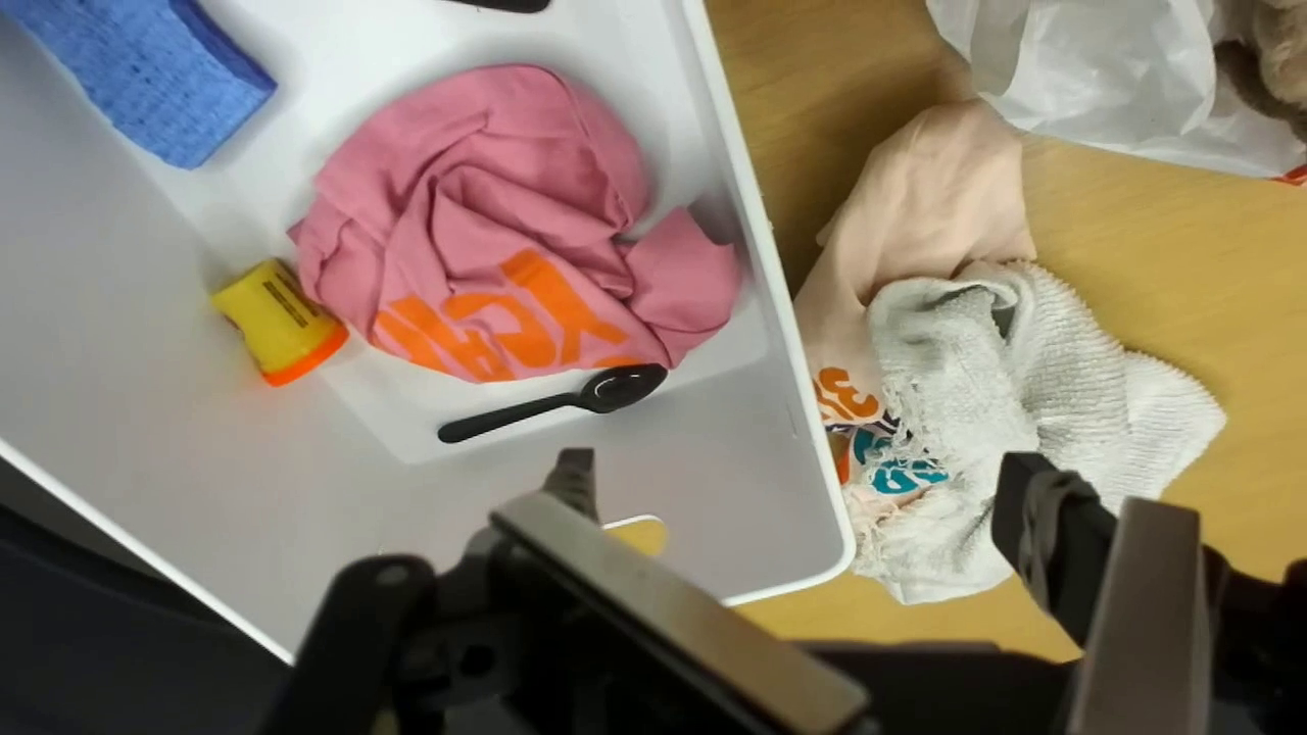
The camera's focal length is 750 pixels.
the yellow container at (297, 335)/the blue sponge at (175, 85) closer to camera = blue sponge
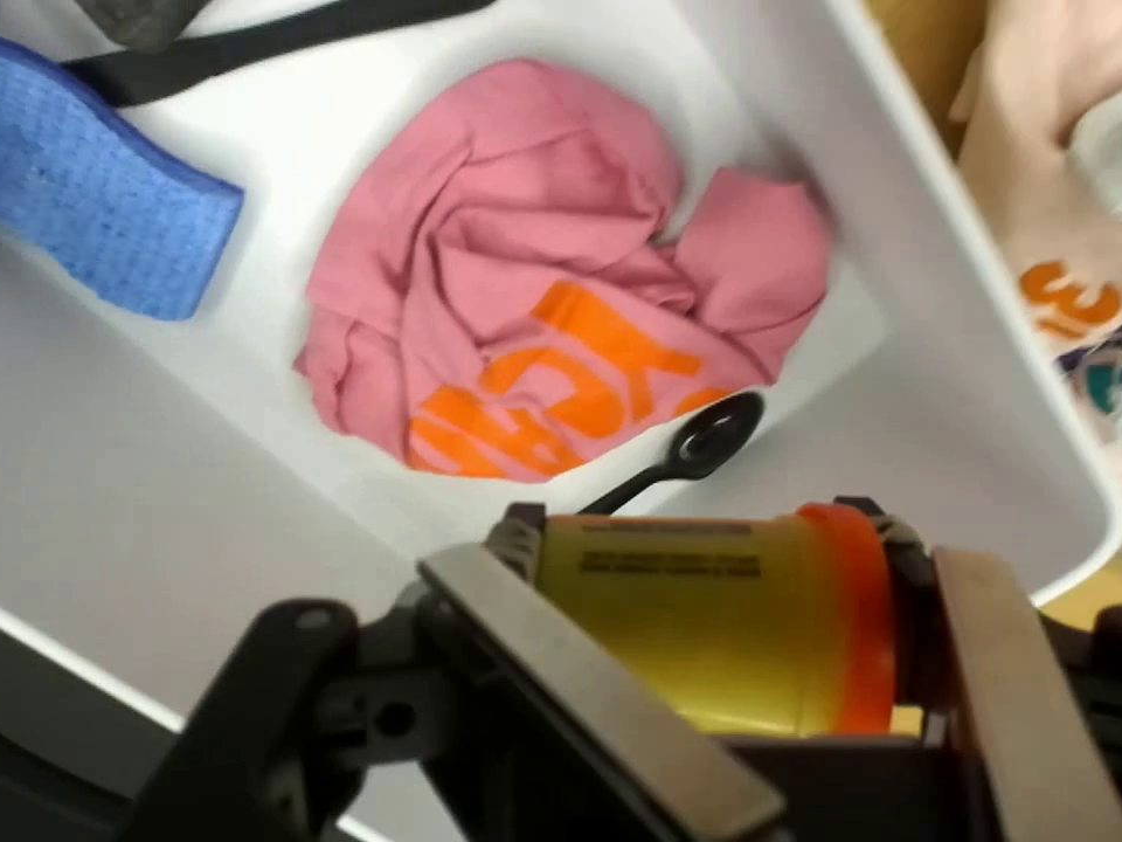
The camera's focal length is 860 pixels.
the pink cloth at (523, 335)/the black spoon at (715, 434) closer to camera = pink cloth
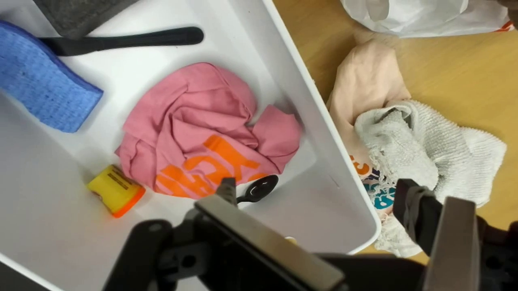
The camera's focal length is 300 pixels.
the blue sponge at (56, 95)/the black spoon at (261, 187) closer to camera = blue sponge
